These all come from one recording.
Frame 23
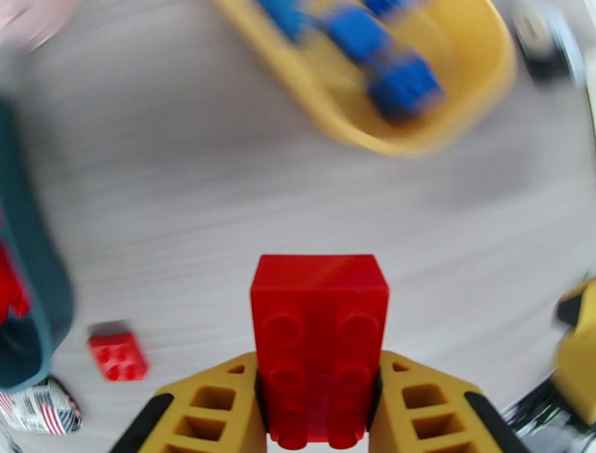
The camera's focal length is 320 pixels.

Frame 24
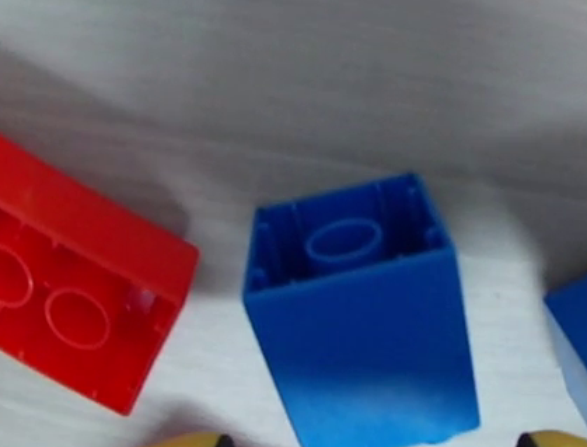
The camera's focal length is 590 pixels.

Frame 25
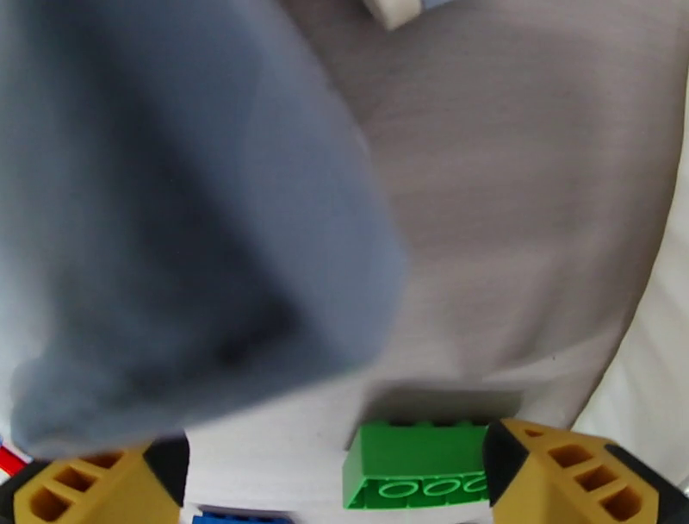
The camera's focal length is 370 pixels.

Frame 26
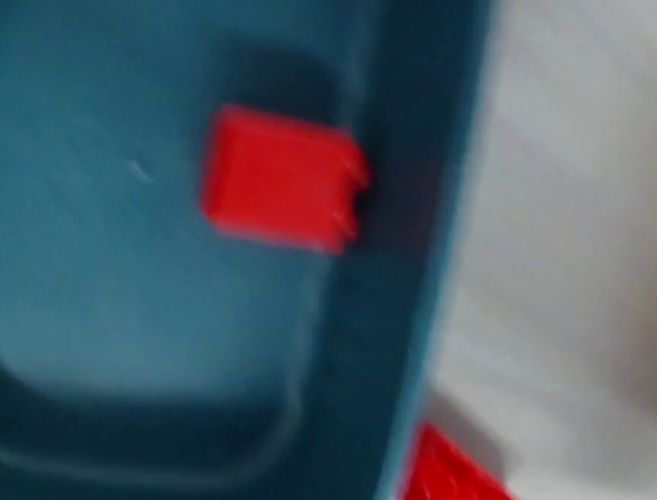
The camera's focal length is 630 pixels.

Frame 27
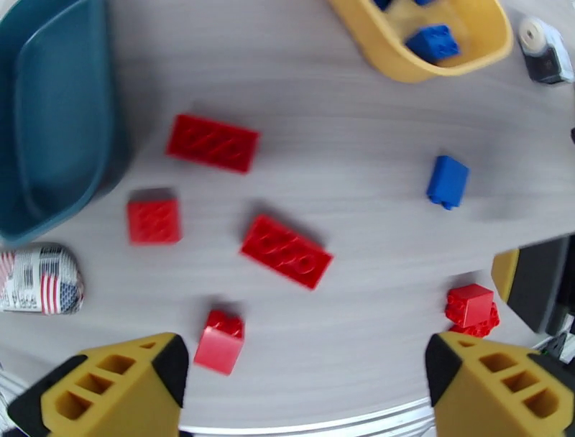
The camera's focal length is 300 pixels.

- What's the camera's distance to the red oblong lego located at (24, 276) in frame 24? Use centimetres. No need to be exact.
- 9 centimetres
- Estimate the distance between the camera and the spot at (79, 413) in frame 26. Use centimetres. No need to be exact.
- 20 centimetres
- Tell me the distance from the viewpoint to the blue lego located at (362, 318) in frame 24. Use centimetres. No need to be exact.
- 8 centimetres
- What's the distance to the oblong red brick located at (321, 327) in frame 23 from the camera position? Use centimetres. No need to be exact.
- 7 centimetres
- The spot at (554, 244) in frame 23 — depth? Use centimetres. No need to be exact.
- 27 centimetres
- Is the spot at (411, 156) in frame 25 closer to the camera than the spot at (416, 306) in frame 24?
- Yes
